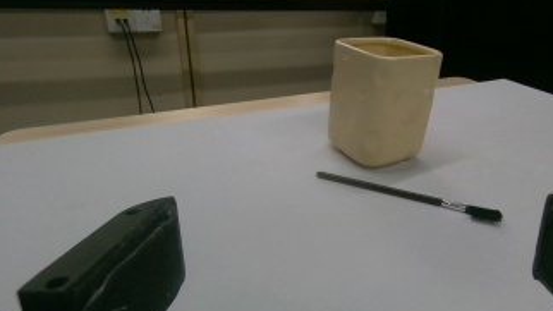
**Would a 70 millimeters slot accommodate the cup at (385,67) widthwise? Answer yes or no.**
no

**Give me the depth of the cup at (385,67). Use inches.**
The cup at (385,67) appears at a camera distance of 12.2 inches.

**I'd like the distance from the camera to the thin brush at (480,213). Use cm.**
Seen from the camera, the thin brush at (480,213) lies at a depth of 30.8 centimeters.

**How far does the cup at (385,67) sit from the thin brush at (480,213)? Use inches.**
The 3D distance between the thin brush at (480,213) and the cup at (385,67) comes to 5.7 inches.

